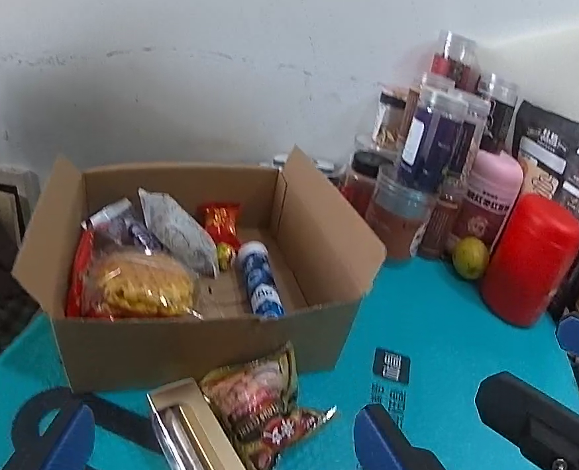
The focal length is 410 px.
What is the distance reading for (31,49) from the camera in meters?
0.629

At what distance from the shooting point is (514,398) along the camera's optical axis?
0.335 feet

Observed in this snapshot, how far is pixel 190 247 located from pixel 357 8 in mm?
447

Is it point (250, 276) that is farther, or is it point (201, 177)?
point (201, 177)

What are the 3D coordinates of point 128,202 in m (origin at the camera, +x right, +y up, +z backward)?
(-0.177, 0.039, -0.428)

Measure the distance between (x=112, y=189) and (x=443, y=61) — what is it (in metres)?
0.482

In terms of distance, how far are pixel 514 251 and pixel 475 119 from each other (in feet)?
0.536

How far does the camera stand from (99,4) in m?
0.583

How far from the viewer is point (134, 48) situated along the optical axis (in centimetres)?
62.3

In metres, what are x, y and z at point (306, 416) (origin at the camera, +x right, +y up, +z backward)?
(0.014, -0.123, -0.260)

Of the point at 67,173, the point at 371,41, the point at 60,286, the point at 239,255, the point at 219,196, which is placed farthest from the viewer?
the point at 371,41

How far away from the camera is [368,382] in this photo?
0.346m

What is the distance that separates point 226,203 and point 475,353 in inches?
13.32

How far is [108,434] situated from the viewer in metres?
0.250

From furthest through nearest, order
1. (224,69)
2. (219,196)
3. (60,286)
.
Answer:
1. (224,69)
2. (219,196)
3. (60,286)

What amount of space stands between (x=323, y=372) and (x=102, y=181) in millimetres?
309

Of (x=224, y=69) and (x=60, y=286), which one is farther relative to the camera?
(x=224, y=69)

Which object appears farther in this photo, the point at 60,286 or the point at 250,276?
the point at 250,276

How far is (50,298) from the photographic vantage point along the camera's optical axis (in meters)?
0.234

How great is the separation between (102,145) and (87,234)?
444 mm

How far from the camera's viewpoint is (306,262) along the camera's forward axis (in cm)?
41.9

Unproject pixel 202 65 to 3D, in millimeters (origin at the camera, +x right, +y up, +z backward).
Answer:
(-134, 287, -630)

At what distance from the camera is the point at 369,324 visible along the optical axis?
1.363 ft
